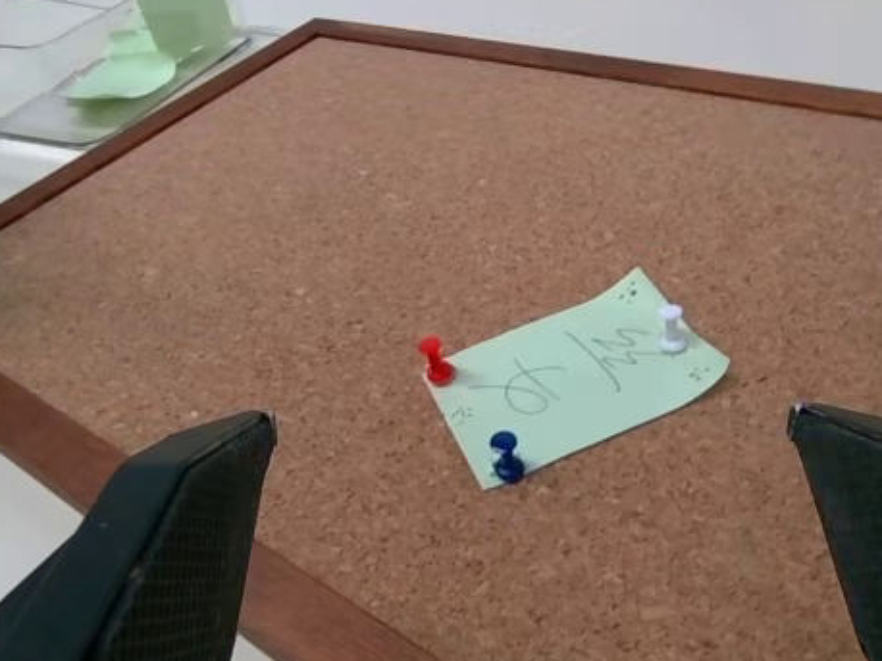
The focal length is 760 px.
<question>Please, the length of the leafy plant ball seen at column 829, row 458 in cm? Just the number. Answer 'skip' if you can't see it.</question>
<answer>skip</answer>
